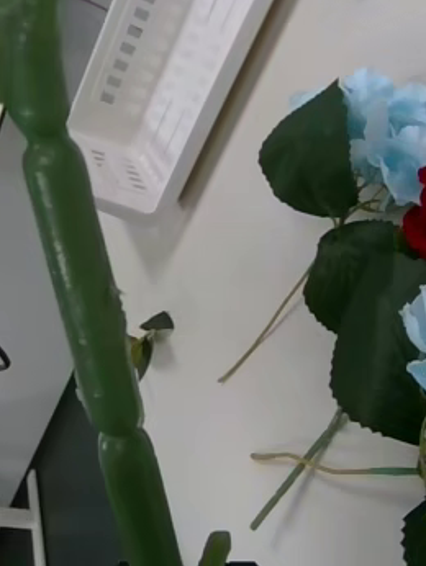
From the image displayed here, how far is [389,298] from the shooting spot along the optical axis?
349mm

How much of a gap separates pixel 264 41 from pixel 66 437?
2624mm

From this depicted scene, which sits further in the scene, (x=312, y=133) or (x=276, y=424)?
(x=276, y=424)

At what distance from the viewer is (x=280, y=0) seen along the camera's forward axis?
68.9cm

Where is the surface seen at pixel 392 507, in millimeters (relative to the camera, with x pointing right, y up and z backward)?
(110, -138, -407)

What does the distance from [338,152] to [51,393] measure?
287.7cm

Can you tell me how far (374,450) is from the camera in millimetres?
429

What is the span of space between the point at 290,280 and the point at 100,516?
2.202 m

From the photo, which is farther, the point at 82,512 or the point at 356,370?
the point at 82,512

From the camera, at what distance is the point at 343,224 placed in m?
0.456

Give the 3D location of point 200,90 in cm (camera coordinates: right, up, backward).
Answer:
(-1.5, 23.7, -78.5)

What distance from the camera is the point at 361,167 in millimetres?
438

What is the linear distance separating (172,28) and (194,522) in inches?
25.38

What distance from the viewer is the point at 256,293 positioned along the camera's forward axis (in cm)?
59.3

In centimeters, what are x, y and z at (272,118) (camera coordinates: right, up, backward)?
(5.9, 16.5, -64.2)

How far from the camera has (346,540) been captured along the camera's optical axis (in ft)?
1.415

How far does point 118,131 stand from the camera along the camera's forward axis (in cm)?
92.9

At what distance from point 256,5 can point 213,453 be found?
1.475ft

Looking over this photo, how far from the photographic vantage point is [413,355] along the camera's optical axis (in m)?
0.332

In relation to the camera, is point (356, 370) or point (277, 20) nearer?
point (356, 370)

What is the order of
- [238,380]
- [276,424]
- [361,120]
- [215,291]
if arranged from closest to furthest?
[361,120] → [276,424] → [238,380] → [215,291]

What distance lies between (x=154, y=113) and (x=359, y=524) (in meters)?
0.642

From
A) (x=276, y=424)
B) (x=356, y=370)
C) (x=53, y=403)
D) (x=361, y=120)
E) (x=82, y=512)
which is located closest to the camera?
(x=356, y=370)
